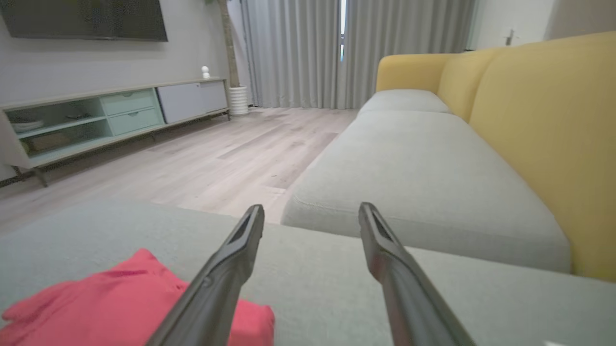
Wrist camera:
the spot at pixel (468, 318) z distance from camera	0.22 m
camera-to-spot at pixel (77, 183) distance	1.45 m
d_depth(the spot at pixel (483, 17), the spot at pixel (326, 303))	1.91 m
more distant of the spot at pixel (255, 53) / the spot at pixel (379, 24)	the spot at pixel (255, 53)
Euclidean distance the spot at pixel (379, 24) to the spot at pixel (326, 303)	3.53 m
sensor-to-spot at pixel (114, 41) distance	1.90 m
